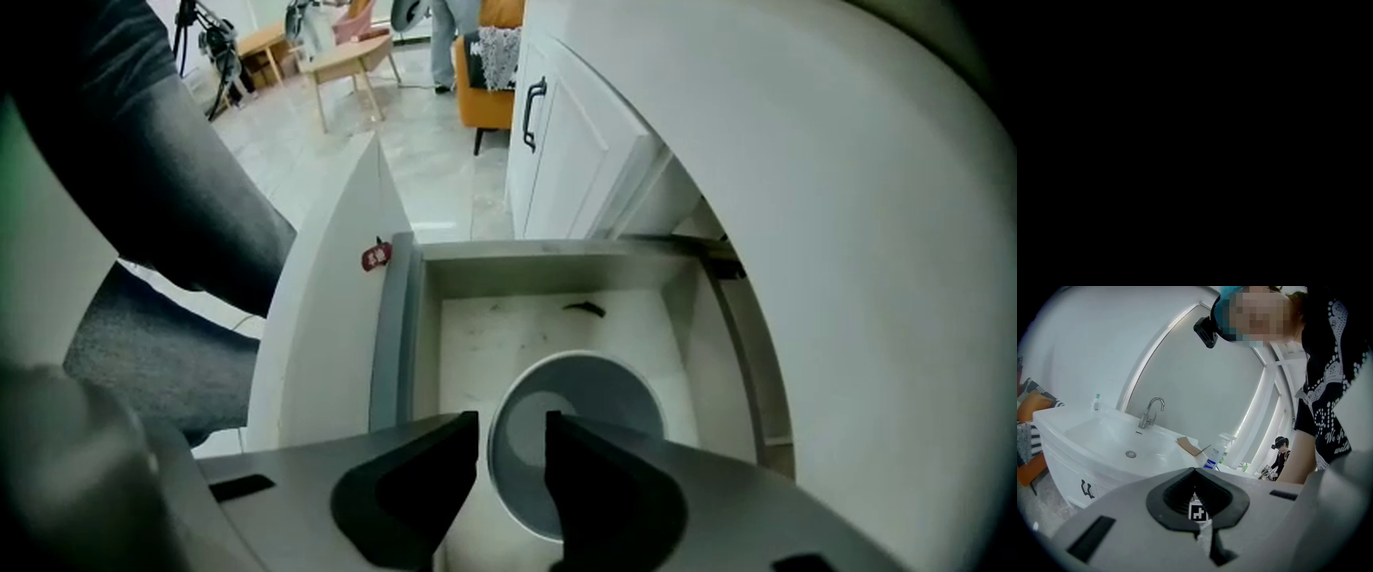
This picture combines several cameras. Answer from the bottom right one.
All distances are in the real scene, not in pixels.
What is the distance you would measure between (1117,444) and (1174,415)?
0.575 meters

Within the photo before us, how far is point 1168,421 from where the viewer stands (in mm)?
864

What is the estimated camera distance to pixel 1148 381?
670mm

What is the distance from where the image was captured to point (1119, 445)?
1.443ft

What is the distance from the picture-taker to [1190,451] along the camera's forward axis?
61.8cm

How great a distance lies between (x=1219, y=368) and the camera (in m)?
0.871

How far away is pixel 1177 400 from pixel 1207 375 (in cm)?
45.2

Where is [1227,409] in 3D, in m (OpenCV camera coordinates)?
(0.450, -0.270, 1.087)

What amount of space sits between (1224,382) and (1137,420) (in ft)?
3.413

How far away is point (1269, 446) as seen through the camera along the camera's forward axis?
1.617m

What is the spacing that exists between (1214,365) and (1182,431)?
2.868 ft

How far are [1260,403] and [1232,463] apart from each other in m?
1.079

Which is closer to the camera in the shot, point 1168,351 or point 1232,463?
point 1168,351

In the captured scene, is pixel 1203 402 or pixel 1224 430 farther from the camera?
pixel 1224 430

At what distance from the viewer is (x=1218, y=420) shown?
109.2cm

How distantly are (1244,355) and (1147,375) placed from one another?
4.516 feet

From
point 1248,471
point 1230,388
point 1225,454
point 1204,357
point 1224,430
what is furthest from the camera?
point 1248,471

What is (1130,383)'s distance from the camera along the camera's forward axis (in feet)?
1.829

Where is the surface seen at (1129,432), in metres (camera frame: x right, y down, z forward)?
(-0.447, 0.027, 0.484)

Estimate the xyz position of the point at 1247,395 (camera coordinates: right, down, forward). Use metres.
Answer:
(0.832, -0.523, 1.152)

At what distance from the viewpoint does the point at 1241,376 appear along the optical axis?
1.013 meters

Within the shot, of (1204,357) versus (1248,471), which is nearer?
(1204,357)

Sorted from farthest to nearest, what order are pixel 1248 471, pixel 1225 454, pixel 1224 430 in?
pixel 1248 471 > pixel 1225 454 > pixel 1224 430
